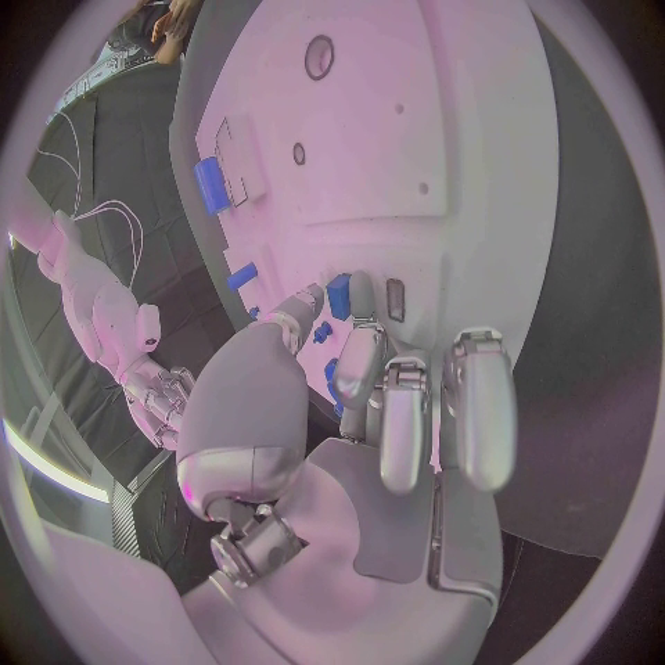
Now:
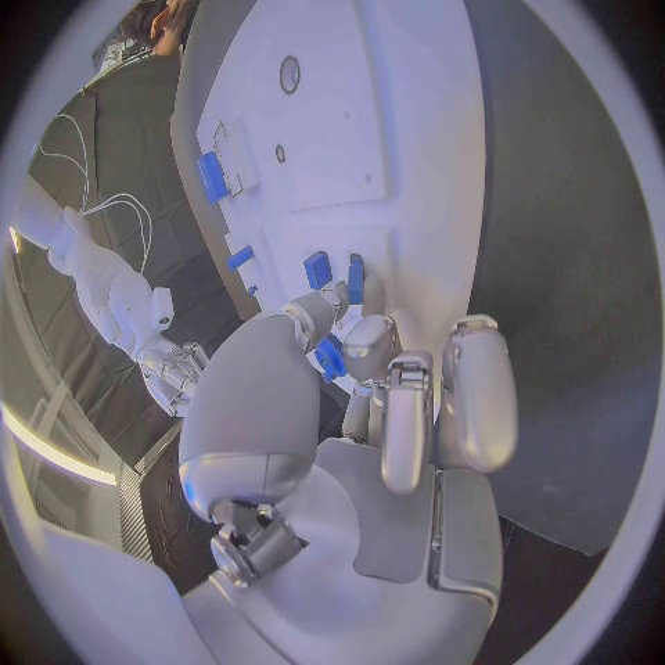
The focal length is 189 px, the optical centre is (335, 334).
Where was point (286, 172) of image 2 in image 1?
[305, 177]
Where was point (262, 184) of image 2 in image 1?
[271, 193]
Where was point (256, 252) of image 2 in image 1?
[261, 271]
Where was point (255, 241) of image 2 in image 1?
[259, 259]
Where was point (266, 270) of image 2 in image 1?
[272, 292]
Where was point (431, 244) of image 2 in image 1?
[491, 273]
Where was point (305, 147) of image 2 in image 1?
[335, 145]
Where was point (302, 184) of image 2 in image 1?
[327, 192]
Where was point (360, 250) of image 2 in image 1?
[402, 275]
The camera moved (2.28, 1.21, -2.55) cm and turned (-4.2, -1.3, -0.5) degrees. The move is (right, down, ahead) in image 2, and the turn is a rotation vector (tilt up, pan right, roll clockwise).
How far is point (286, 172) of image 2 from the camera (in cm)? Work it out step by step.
In image 1: (305, 177)
Lens distortion: too large to triangulate
Depth by eye ≈ 12.8 cm
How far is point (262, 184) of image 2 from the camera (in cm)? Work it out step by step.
In image 1: (271, 193)
Lens distortion: too large to triangulate
Depth by eye ≈ 16.4 cm
